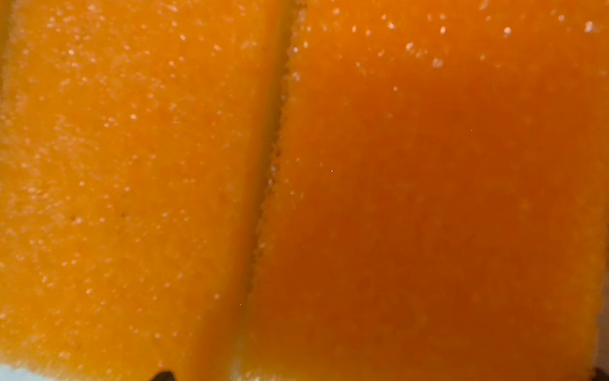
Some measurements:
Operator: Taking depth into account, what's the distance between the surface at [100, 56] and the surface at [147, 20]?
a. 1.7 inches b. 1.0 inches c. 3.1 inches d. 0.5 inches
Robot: d
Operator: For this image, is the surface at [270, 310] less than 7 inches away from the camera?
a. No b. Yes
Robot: b
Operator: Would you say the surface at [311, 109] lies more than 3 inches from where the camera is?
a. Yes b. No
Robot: a
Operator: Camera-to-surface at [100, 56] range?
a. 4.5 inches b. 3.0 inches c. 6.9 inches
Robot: a
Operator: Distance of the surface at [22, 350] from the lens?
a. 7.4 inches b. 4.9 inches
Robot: b
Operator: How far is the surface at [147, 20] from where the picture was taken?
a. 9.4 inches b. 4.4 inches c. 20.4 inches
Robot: b
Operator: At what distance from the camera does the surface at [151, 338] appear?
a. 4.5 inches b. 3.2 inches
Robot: a
